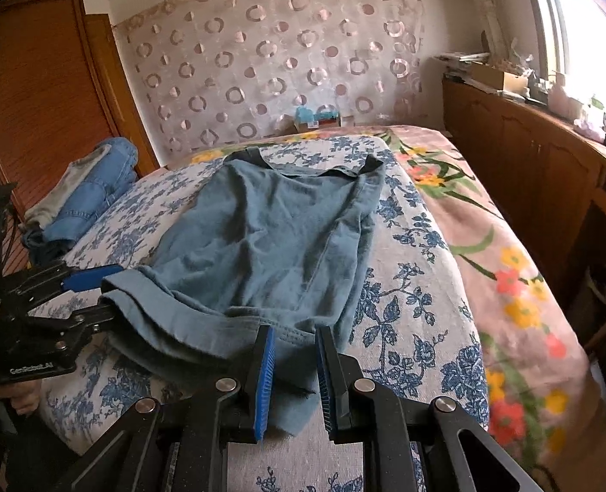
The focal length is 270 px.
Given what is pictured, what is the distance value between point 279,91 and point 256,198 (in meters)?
1.939

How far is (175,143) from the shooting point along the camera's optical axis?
2101 mm

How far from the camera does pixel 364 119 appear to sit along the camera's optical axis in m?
1.894

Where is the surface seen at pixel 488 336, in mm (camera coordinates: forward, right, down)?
(388, 348, 158)

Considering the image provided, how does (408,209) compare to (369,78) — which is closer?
(408,209)

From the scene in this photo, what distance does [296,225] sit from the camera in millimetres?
240

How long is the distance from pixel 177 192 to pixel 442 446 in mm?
461

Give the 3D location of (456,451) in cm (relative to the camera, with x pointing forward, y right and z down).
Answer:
(4.3, 3.9, 4.9)

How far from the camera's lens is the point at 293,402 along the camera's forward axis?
0.124m

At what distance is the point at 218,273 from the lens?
0.205 meters

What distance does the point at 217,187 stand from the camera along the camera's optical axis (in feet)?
1.002

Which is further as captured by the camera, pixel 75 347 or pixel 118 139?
pixel 118 139

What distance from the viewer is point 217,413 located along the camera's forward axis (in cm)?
6.0

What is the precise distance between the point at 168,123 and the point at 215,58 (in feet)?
2.337

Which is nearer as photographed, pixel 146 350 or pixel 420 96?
pixel 146 350

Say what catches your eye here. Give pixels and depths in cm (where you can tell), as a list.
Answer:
- pants (266, 242): 22.4 cm
- wooden wardrobe (28, 104)
- floral sheet (491, 242): 56.4 cm
- wooden cabinet (534, 168)

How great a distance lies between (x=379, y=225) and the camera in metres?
0.239

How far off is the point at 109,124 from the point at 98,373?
140.8 cm
